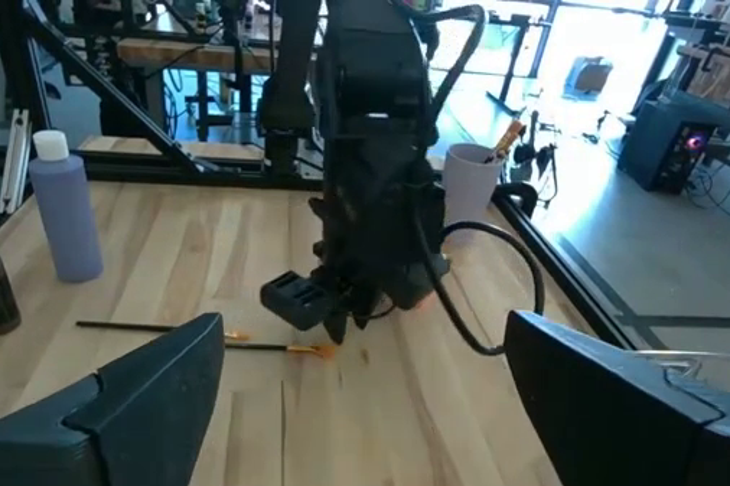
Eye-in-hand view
The purple bottle has a depth from the camera of 0.45 m.
At its longest, the purple bottle measures roughly 0.17 m.
